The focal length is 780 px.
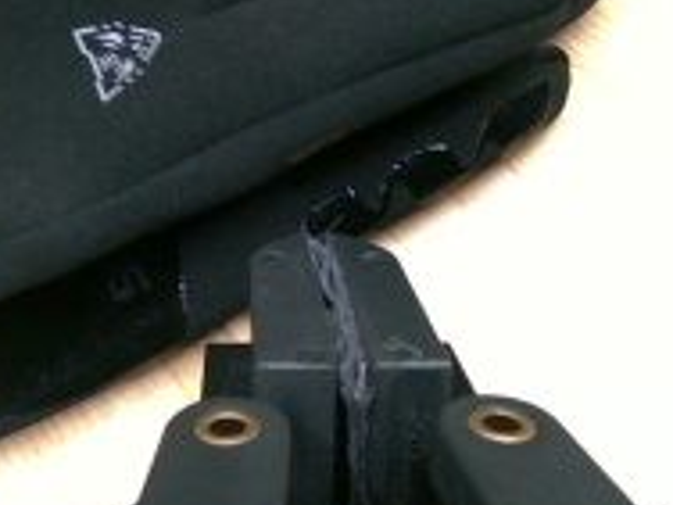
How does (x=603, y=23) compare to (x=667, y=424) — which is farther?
(x=603, y=23)

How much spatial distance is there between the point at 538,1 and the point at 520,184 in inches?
1.28

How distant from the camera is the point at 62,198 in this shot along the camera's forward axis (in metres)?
0.111

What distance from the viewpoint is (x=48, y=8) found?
0.128 meters

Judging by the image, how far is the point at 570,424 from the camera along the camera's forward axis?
12.8 cm

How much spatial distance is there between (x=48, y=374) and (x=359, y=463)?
2.51 inches

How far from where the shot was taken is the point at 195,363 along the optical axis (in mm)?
125

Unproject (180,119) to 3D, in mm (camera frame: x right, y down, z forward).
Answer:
(-24, -21, 119)

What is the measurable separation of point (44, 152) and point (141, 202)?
0.67 inches

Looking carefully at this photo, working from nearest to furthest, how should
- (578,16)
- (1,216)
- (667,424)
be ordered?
1. (1,216)
2. (667,424)
3. (578,16)

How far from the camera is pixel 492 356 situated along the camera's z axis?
133 millimetres

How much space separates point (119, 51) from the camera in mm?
124

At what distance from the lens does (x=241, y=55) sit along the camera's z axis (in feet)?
0.410

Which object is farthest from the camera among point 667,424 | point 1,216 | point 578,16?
point 578,16

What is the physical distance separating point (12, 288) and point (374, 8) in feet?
0.243

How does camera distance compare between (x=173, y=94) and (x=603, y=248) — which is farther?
(x=603, y=248)

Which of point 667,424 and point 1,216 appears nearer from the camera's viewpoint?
point 1,216

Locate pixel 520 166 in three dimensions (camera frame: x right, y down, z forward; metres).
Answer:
(0.034, -0.016, 0.149)

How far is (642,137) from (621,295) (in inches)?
1.33

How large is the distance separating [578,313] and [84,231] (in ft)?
0.272

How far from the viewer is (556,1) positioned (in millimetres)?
145

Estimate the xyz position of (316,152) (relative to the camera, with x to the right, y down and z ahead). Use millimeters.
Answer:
(-4, -17, 135)

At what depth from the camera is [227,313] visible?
0.121m
